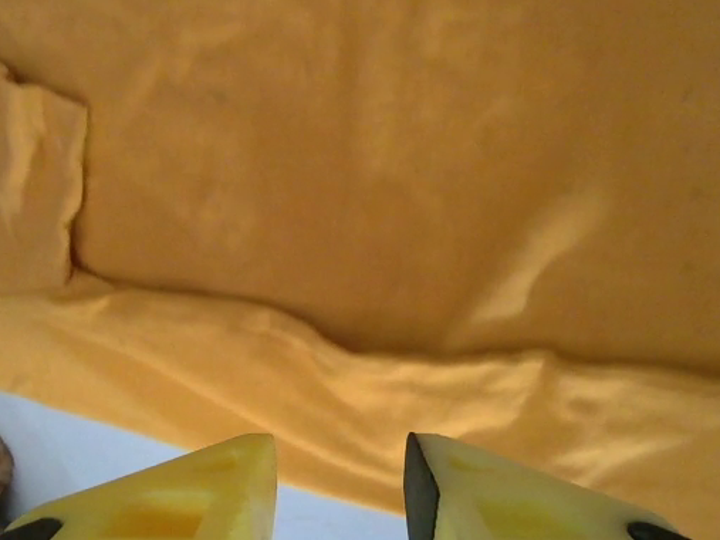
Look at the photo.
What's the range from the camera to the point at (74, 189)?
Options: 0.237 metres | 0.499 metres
0.237 metres
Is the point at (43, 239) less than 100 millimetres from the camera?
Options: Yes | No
No
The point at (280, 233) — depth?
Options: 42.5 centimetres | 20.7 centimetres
20.7 centimetres
